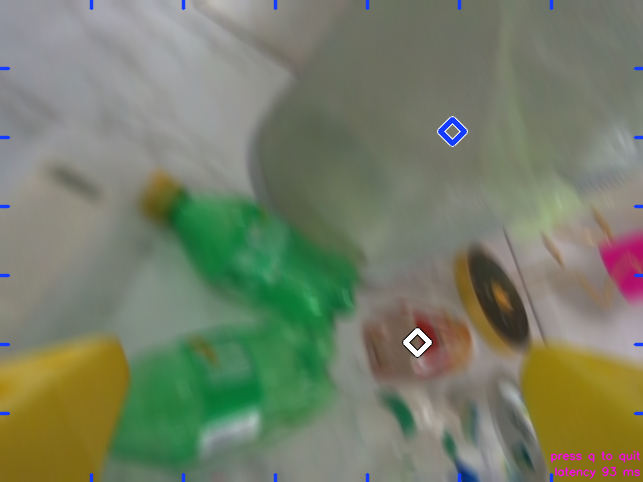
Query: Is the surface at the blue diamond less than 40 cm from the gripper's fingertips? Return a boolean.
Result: True
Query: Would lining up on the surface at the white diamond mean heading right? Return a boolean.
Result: True
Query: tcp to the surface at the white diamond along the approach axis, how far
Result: 16.6 cm.
